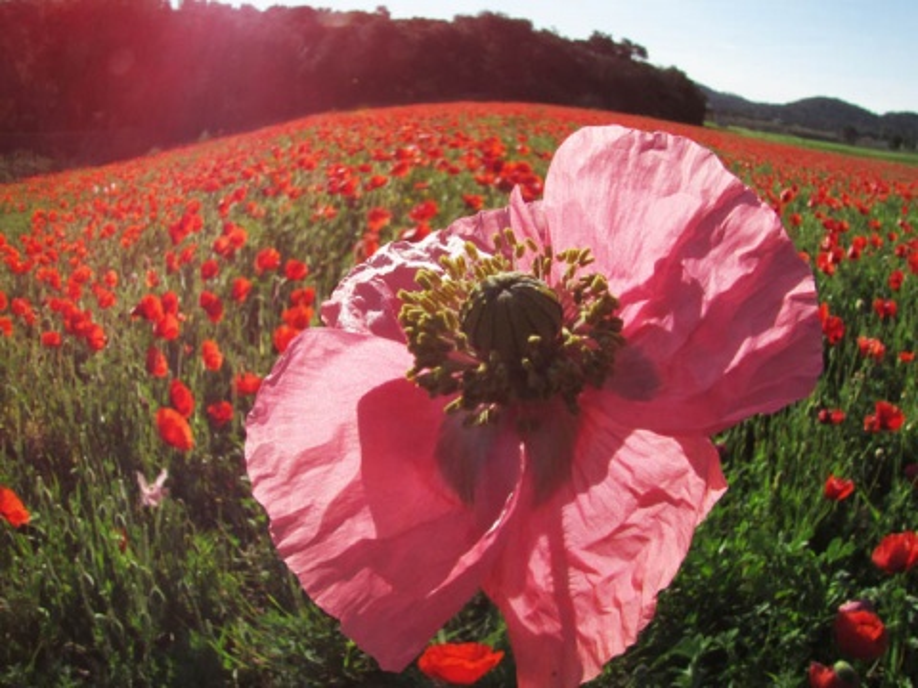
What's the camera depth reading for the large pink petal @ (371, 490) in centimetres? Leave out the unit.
19.9
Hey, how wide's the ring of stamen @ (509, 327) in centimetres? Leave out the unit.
3.2
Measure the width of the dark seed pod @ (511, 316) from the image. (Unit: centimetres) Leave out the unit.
1.5
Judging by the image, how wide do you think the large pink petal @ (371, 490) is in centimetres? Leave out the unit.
4.8
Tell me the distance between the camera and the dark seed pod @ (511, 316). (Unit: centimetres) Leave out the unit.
19.5
